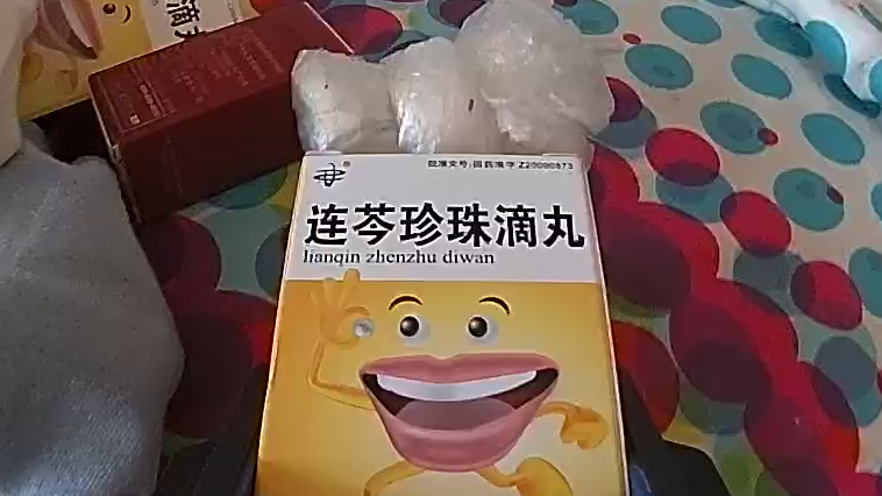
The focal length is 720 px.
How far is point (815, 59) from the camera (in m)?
0.243
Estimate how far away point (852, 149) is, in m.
0.209
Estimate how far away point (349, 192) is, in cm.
12.0
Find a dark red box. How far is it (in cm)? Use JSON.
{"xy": [193, 118], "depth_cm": 15.1}
